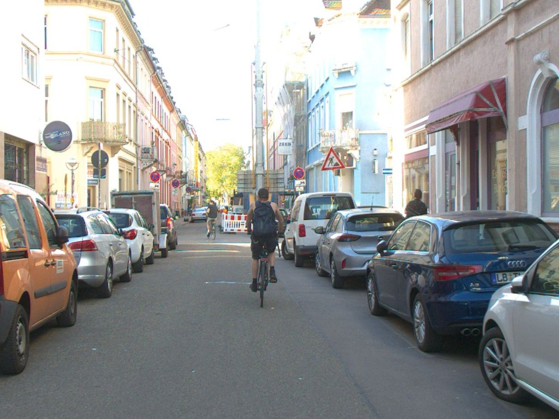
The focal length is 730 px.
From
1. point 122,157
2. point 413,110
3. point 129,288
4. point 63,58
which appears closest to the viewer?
point 129,288

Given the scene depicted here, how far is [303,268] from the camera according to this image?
1842 centimetres

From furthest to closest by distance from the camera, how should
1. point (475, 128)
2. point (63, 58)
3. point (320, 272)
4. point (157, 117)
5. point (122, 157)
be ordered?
point (157, 117) > point (122, 157) > point (63, 58) > point (475, 128) > point (320, 272)

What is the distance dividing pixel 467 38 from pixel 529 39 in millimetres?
3393

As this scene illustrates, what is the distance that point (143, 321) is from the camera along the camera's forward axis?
32.2 feet

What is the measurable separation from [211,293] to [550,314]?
8.56m

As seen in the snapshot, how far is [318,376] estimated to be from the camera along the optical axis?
6.68 metres

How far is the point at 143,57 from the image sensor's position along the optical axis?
51.9m

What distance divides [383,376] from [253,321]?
3.55 metres

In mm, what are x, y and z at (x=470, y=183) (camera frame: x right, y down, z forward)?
(4697, -614, 18167)

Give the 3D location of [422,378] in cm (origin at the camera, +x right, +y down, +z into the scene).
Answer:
(130, 148, 674)

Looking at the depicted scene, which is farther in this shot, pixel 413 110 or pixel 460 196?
pixel 413 110

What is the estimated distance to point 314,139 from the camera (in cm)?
4890

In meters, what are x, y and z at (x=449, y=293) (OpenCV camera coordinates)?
(1.73, 0.81, 7.52)

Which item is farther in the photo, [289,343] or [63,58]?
[63,58]

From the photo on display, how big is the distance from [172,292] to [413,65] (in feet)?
41.6

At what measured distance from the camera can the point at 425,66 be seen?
2116cm

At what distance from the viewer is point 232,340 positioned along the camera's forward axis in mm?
8408

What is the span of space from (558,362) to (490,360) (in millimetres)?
1232

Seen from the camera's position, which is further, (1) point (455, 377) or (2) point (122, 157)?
(2) point (122, 157)

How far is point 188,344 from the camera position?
8119 millimetres

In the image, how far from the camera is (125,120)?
43.9 meters

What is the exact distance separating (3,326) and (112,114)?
34295 millimetres
